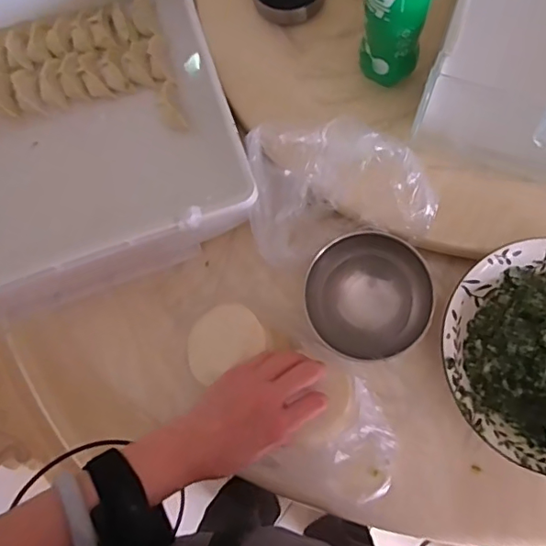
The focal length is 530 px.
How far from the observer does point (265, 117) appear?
1.825ft

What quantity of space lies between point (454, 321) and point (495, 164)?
17.7 cm

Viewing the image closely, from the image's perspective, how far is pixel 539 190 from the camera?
0.514 metres

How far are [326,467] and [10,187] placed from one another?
1.466ft

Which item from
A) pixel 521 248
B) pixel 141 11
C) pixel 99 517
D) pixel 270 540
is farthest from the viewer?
pixel 141 11

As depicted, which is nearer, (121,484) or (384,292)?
(121,484)

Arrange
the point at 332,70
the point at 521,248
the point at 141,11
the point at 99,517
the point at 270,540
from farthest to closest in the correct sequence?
the point at 141,11 > the point at 332,70 > the point at 521,248 > the point at 270,540 > the point at 99,517

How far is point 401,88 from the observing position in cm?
55.4

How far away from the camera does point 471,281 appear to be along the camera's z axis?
489 mm

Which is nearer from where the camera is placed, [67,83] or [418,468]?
[418,468]

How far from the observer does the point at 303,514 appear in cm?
120.4

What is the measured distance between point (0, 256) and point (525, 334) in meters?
0.517

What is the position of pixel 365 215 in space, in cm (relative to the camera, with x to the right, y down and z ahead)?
(9.4, -5.9, 51.9)

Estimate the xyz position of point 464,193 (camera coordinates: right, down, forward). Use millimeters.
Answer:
(201, -84, 529)

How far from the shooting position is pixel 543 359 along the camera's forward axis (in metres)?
0.458

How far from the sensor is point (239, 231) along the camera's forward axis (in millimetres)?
578

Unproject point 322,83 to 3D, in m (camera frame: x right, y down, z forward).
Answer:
(0.055, -0.209, 0.562)

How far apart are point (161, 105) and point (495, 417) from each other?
478 mm

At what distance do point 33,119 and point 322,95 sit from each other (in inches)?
13.30

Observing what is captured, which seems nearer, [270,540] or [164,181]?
[270,540]

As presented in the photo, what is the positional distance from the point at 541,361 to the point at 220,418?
286 mm

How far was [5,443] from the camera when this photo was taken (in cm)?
73.1

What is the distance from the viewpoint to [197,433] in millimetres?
433
